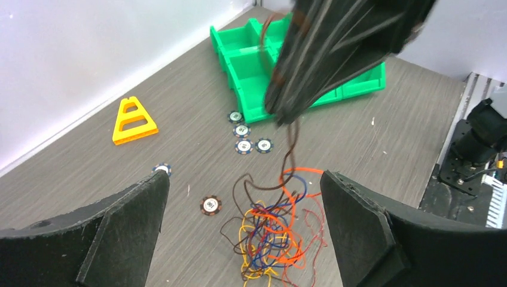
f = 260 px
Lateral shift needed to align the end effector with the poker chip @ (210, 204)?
8 cm left

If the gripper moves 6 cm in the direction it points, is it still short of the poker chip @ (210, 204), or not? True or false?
true

